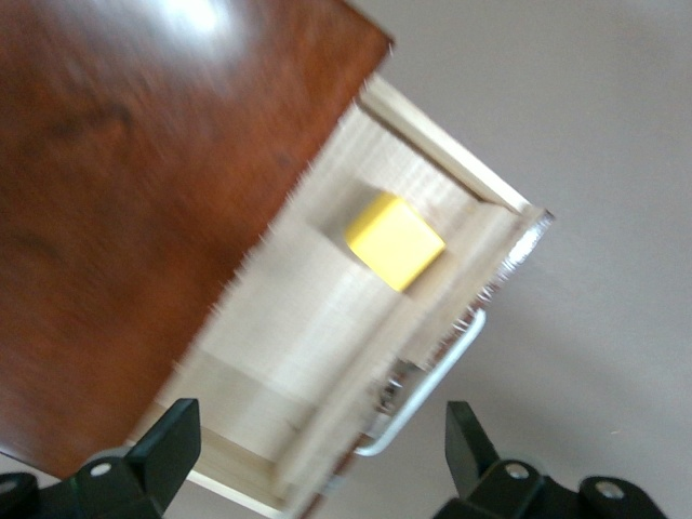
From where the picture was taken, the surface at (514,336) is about 50.7 cm away.
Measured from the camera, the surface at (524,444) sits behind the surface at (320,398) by 16.3 cm.
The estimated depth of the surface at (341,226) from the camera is 34.1 cm.
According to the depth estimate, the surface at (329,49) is 22.3 cm from the camera.
